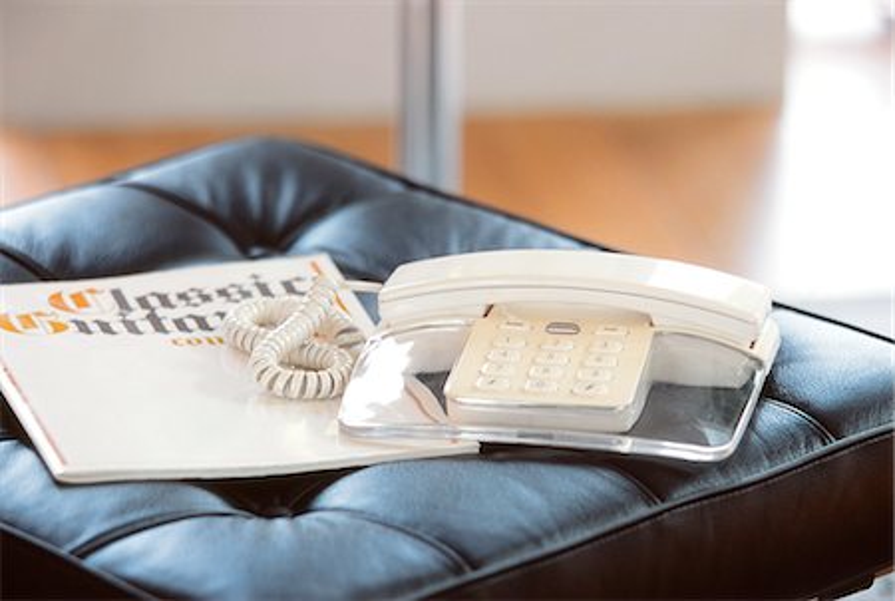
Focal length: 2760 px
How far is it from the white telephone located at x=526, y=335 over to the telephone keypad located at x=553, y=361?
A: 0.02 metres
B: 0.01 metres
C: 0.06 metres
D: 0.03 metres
D: 0.03 metres

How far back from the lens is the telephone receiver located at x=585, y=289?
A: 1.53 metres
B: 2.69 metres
A: 1.53 metres

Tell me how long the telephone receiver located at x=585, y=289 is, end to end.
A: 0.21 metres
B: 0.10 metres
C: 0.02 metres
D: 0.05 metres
A: 0.21 metres

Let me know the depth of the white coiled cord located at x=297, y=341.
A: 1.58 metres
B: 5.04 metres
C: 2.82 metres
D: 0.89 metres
A: 1.58 metres

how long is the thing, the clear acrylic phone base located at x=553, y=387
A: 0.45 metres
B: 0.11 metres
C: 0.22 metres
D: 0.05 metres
C: 0.22 metres

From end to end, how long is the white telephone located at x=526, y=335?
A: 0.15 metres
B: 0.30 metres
B: 0.30 metres

